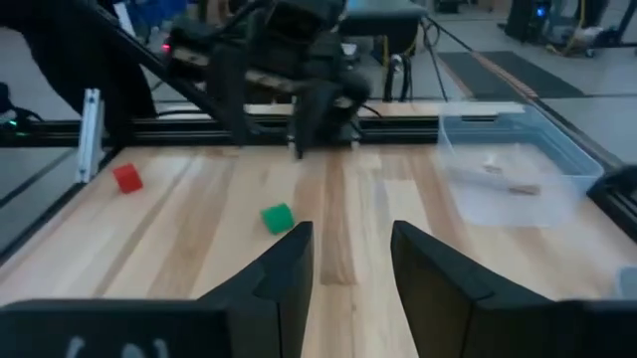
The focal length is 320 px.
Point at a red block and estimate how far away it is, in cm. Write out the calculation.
Location: (126, 175)
Edges: (123, 166), (133, 191)
Apparent span = √((133 − 123)² + (191 − 166)²) = 27 px
Physical span ≈ 3.9 cm
Depth = focal length × physical span / apparent span = 320 × 3.9 / 27 = 46.2 cm
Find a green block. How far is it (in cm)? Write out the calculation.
Location: (277, 217)
Edges: (265, 223), (292, 214)
Apparent span = √((292 − 265)² + (223 − 214)²) = 28 px
Physical span ≈ 3.5 cm
Depth = focal length × physical span / apparent span = 320 × 3.5 / 28 = 40.0 cm
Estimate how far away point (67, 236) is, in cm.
39.8
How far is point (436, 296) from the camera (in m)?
0.071
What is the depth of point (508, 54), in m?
4.171
